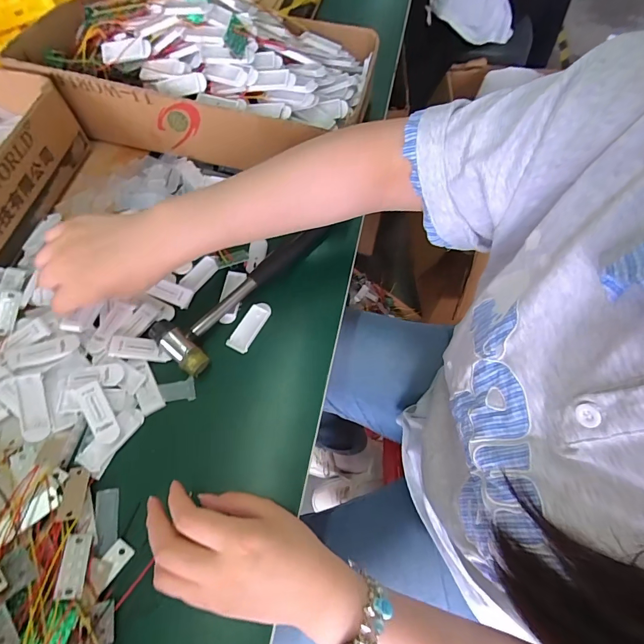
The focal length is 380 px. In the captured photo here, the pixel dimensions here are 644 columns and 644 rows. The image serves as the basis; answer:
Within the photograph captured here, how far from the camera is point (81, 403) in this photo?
33.1 centimetres

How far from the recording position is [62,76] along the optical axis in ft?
1.37

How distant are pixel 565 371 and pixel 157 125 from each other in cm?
48.0

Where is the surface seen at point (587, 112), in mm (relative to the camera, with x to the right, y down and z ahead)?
(152, -120, 221)

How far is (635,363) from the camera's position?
0.620 ft

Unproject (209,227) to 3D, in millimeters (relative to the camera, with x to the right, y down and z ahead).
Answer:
(-93, -78, 319)

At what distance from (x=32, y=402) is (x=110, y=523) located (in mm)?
122

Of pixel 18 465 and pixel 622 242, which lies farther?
pixel 18 465

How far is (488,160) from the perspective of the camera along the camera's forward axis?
0.868ft

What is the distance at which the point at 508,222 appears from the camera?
296 millimetres

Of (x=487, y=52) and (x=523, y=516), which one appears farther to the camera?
(x=487, y=52)

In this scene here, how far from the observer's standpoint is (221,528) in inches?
10.08

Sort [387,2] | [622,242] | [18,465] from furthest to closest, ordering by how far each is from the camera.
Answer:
1. [387,2]
2. [18,465]
3. [622,242]

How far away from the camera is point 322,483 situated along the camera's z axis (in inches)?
33.26

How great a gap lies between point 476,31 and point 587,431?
1.22m

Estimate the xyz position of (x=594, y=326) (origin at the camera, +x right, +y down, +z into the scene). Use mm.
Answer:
(157, 3, 221)

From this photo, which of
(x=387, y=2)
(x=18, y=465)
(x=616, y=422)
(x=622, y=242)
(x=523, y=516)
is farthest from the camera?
(x=387, y=2)

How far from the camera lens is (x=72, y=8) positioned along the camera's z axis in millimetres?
502

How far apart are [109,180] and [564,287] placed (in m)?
0.48

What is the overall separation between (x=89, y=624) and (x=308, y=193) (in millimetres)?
359

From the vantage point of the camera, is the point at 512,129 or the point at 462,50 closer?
the point at 512,129

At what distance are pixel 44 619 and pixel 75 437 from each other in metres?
0.13

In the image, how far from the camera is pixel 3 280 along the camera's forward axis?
14.81 inches
